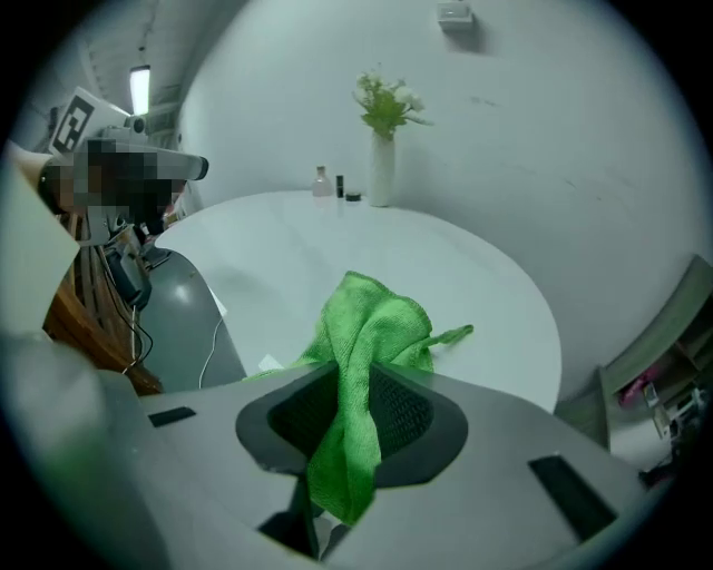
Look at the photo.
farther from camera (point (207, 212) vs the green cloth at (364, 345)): point (207, 212)
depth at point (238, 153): 81.2 cm
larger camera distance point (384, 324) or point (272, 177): point (272, 177)
